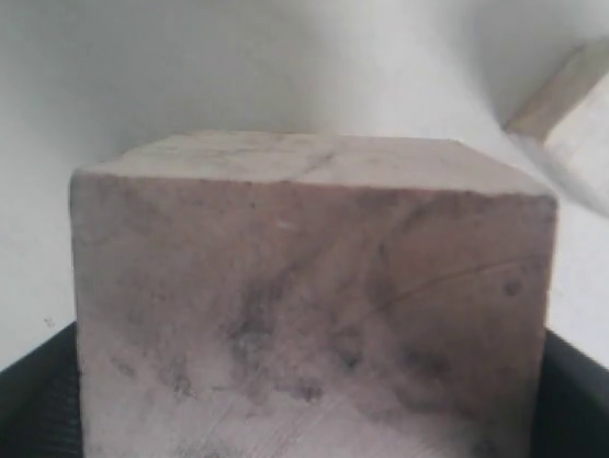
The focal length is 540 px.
Looking at this photo, what's the depth of the surface at x=99, y=109? A rough figure will do. Reply in plain English.
20cm, roughly.
Depth reading at the surface at x=564, y=224? A rough figure will do. Reply in plain English.
I'd estimate 21cm.
Give me the depth of the surface at x=449, y=49. A rough figure will do. Reply in plain English.
Close to 19cm.
Give me the direct distance from the surface at x=99, y=109 to the surface at x=233, y=394. A rough figure will do. Reply in plain English.
Somewhere around 16cm.
Distance of the surface at x=233, y=394 from the lens? A rough figure will do. Reply in plain English.
Roughly 7cm from the viewpoint.
Tell me the distance from the camera to the surface at x=518, y=159. A rough figure will do. Reply in plain English.
Around 20cm.
Compute the depth of the surface at x=480, y=93 in camera coordinates. A rough figure will do. Reply in plain English.
Close to 20cm.
